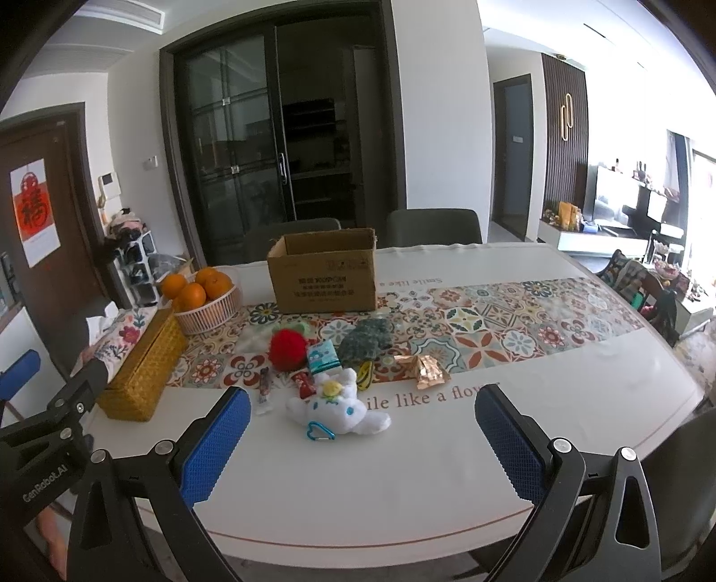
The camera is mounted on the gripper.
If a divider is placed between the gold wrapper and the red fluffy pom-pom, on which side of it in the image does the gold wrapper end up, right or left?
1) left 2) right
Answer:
2
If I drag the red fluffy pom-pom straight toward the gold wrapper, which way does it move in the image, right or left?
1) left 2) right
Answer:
2
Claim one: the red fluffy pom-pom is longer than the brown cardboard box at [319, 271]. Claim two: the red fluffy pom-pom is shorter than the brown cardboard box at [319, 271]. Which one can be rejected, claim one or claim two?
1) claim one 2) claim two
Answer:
1
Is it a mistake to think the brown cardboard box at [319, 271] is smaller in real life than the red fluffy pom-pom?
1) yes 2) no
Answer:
1
